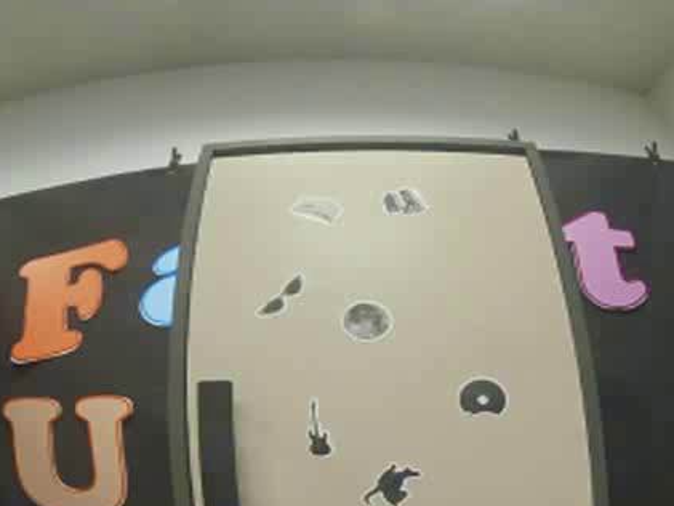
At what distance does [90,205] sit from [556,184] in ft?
3.592

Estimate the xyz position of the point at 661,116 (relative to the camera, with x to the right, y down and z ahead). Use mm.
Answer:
(1565, -911, 2227)

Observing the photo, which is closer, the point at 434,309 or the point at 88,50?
the point at 434,309

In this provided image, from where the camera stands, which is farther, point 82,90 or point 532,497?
point 82,90

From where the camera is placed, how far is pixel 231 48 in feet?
6.812

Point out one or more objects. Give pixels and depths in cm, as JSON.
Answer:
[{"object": "black vertical handle", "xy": [220, 447], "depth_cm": 40.8}, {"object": "tall cream cabinet", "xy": [396, 421], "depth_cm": 43.7}]

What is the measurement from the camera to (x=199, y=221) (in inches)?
22.04

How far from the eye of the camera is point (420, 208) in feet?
1.847

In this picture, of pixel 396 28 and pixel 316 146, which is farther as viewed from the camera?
pixel 396 28

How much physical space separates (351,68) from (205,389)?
2.055 metres

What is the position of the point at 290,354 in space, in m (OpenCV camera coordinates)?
(-0.043, 0.105, 0.470)

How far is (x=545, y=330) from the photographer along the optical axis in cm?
47.7

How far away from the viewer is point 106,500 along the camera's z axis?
799 millimetres

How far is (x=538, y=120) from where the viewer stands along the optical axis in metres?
2.113

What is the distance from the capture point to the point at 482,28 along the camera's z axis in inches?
80.65

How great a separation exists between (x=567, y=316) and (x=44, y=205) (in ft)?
4.137

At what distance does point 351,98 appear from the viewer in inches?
81.54

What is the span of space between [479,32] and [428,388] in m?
2.136
